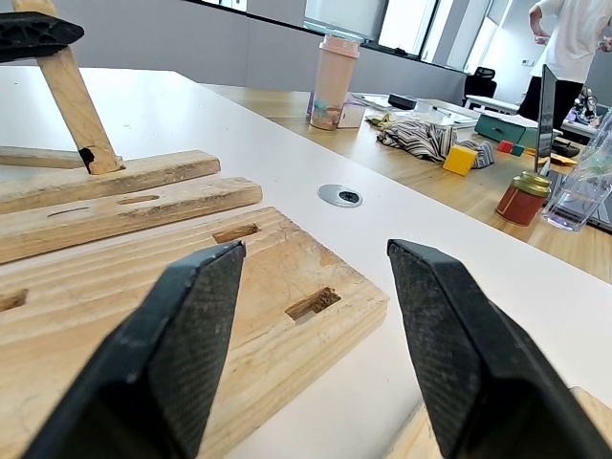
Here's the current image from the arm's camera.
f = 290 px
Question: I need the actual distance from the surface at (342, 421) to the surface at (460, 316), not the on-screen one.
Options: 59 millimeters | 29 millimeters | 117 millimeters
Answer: 117 millimeters

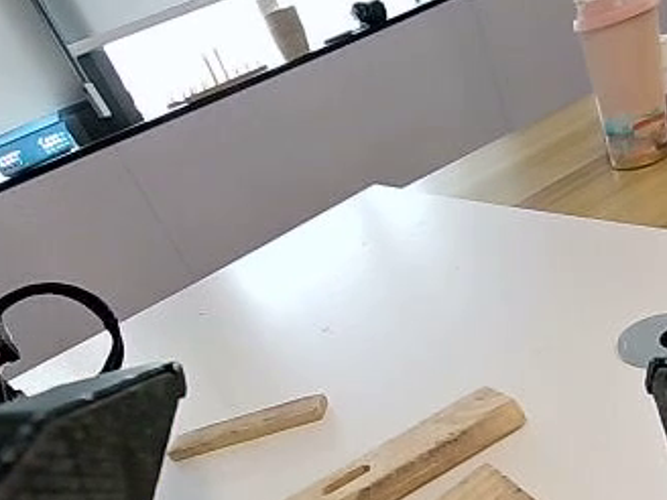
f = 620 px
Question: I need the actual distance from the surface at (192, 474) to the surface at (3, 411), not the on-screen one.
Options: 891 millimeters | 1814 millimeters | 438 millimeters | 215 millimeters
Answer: 438 millimeters

